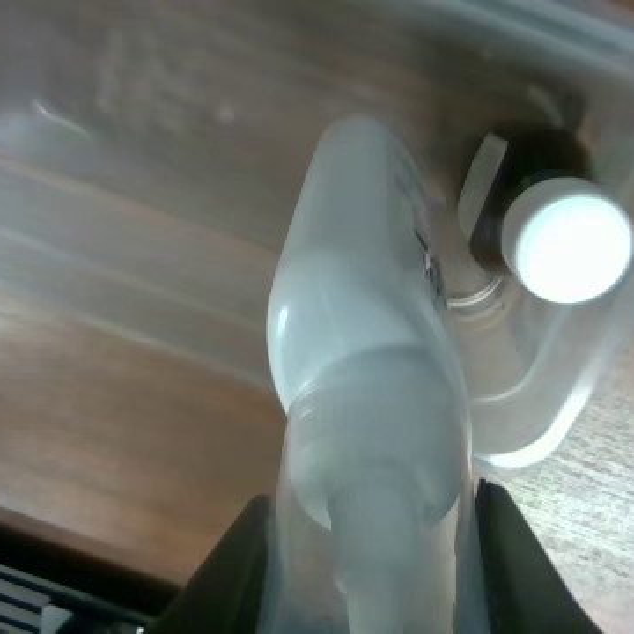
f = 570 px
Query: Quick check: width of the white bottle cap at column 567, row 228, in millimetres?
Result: About 32mm.
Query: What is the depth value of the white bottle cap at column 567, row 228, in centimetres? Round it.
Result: About 14cm.
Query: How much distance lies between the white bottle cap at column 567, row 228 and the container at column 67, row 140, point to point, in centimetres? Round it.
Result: About 24cm.
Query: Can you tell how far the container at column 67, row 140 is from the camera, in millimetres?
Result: About 271mm.
